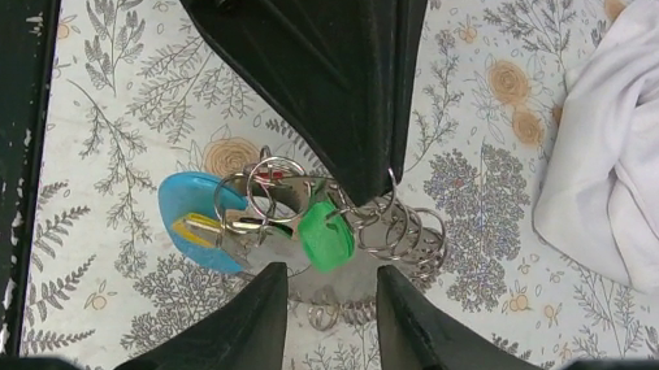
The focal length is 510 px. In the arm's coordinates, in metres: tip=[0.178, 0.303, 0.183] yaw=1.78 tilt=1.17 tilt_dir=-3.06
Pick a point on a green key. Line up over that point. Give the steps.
Green key: pixel (326, 240)
Where the gripper would land: (251, 319)
Offset right in the picture: about 0.003 m
Offset up in the picture: about 0.016 m
Picture right, in the arm's axes = (cos(yaw), sin(yaw)) = (cos(1.78), sin(1.78)) = (-0.208, 0.978)
Picture up, in the arm's axes = (-sin(yaw), cos(yaw)) = (-0.978, -0.208)
Move = offset right * picture right + offset up * picture up = 0.003 * (-0.208, 0.978) + 0.016 * (-0.978, -0.208) = (-0.016, 0.000) m
Target = tip + move = (0.178, 0.303) + (-0.016, 0.000) = (0.162, 0.303) m
Length of the move = sqrt((-0.016)^2 + 0.000^2) = 0.016 m
Already lined up (within 0.02 m)? 0.016 < 0.02, so yes
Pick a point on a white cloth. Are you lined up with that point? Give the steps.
White cloth: pixel (642, 201)
Where the gripper would land: (251, 319)
Offset right in the picture: about 0.303 m
Offset up in the picture: about 0.097 m
Picture right, in the arm's axes = (cos(yaw), sin(yaw)) = (cos(1.78), sin(1.78)) = (-0.208, 0.978)
Picture up, in the arm's axes = (-sin(yaw), cos(yaw)) = (-0.978, -0.208)
Move = offset right * picture right + offset up * picture up = 0.303 * (-0.208, 0.978) + 0.097 * (-0.978, -0.208) = (-0.158, 0.276) m
Target = tip + move = (0.178, 0.303) + (-0.158, 0.276) = (0.020, 0.579) m
Length of the move = sqrt((-0.158)^2 + 0.276^2) = 0.318 m
Lined up (within 0.02 m)? 0.318 >= 0.02, so no
